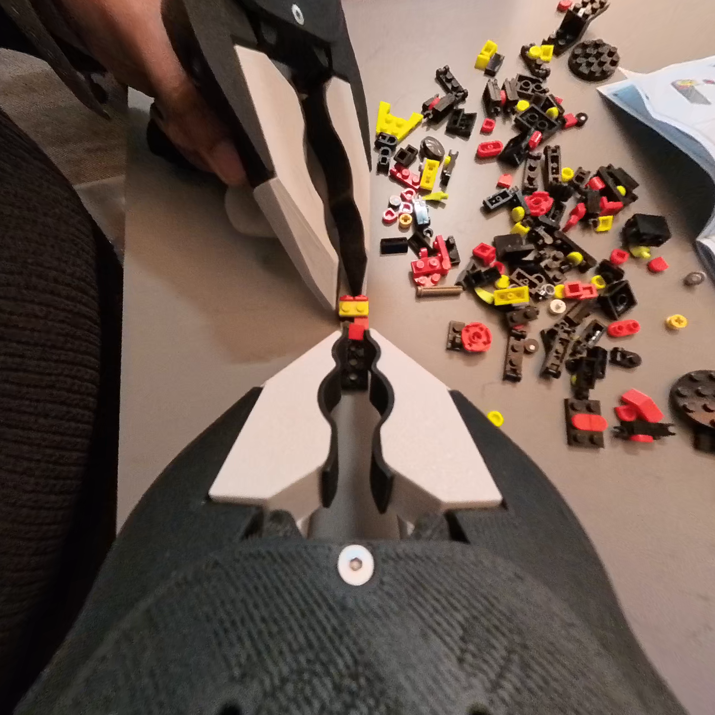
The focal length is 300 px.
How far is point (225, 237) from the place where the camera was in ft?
0.614

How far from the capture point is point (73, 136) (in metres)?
1.075

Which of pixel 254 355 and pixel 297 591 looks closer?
pixel 297 591

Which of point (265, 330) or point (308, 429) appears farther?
point (265, 330)

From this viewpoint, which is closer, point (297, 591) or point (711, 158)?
point (297, 591)

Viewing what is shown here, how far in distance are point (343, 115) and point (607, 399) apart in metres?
0.197

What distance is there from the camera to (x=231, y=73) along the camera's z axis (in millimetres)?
101

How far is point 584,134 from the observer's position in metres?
0.196

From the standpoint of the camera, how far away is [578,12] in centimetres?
20.2

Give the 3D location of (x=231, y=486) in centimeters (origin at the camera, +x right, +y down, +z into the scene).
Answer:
(-2.8, 2.8, 6.6)

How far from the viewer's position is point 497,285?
172 mm

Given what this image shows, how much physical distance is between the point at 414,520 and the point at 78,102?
1.766 meters

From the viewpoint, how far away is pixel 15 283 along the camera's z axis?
0.438 ft

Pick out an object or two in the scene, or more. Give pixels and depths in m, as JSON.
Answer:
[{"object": "instruction booklet", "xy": [665, 104], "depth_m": 0.182}, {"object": "assembly", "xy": [353, 307], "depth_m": 0.164}]

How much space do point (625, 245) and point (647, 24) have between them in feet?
0.597

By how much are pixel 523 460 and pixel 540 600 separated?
3.1 centimetres

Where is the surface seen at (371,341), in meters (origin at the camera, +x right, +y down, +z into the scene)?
(0.006, -0.006, 0.121)

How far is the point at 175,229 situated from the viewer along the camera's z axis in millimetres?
189
